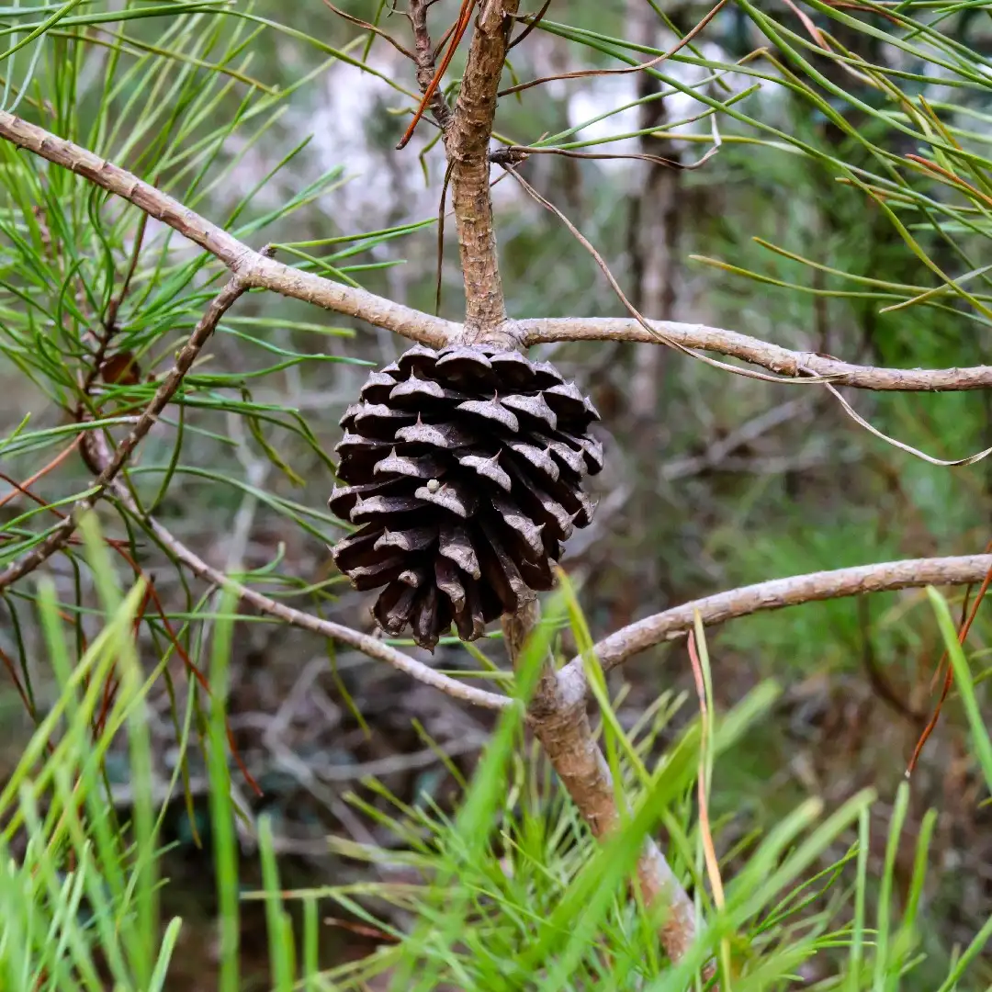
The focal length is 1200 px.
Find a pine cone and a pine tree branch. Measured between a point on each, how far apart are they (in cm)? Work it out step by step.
Pine cone: pixel (462, 485), depth ~ 23.6 cm
Pine tree branch: pixel (317, 622), depth ~ 28.1 cm
Difference across the image ~ 4.8 cm
Depth difference = 28.1 - 23.6 = 4.5 cm
Total distance = sqrt(difference across the image**2 + depth difference**2) = sqrt(4.8**2 + 4.5**2) = 6.6 cm
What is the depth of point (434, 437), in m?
0.228
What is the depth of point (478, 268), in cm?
23.8
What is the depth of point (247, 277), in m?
0.239
